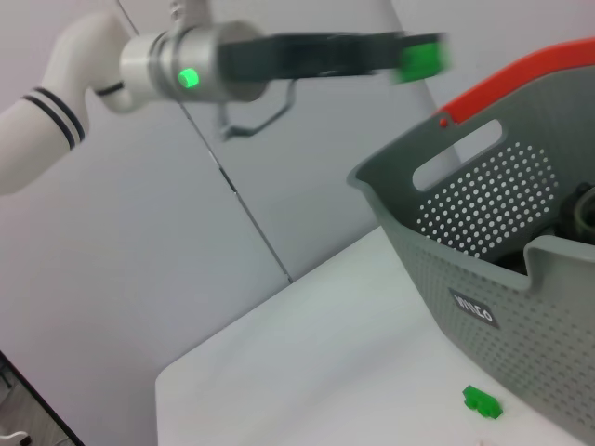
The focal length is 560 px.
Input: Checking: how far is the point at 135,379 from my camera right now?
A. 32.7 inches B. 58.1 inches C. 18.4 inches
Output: A.
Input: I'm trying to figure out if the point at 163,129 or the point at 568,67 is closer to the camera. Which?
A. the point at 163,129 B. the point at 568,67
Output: B.
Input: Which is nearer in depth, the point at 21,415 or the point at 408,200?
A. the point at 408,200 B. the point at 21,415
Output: A.
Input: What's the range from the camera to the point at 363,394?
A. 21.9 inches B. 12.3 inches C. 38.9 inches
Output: A.
